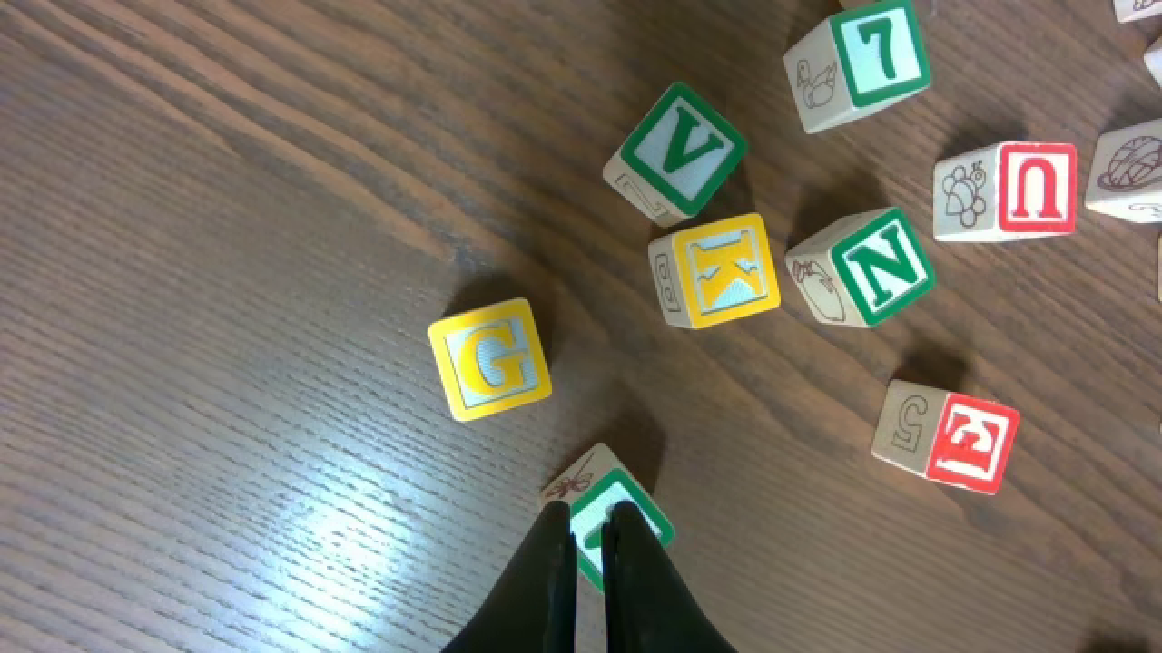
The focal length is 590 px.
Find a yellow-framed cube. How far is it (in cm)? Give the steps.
Pixel: (485, 341)
Opposite edges: (439, 374), (540, 345)
Apparent size = √((540 - 439)² + (374 - 345)²) = 105 px
Actual size ≈ 3.0 cm
Distance from the camera = focal length × actual size / apparent size = 590 × 3.0 / 105 = 16.9 cm
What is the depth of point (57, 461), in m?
0.183
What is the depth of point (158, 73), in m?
0.182
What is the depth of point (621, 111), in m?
0.203
